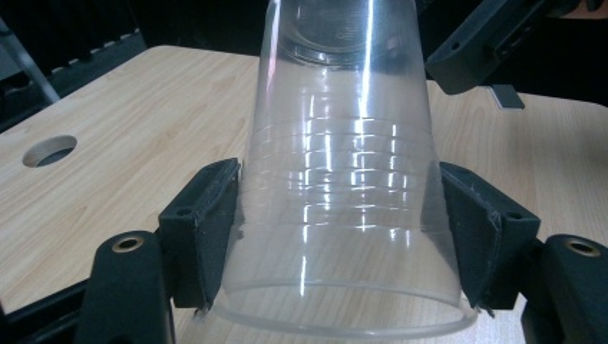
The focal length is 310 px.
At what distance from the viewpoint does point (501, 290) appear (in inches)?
2.72

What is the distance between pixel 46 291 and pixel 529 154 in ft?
1.261

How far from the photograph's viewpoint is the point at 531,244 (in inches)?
2.51

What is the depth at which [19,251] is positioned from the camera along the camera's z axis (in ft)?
0.753

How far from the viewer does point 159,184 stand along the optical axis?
271 mm

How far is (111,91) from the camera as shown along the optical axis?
400mm

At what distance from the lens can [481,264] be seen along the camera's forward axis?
7.0 cm

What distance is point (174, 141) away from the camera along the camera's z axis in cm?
31.3

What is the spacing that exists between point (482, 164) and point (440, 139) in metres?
0.043

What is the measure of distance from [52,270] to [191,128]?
0.170 m

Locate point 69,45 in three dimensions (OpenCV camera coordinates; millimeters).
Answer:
(-1411, -766, 1856)

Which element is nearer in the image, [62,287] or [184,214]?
[184,214]

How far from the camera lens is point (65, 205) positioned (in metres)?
0.260

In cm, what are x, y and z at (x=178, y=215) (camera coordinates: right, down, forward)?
(-2.8, 1.0, 6.9)

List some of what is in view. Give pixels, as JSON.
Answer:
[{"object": "cup", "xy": [344, 178]}]

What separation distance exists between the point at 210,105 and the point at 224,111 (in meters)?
0.023

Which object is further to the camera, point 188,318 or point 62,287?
point 62,287

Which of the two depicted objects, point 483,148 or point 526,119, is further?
point 526,119
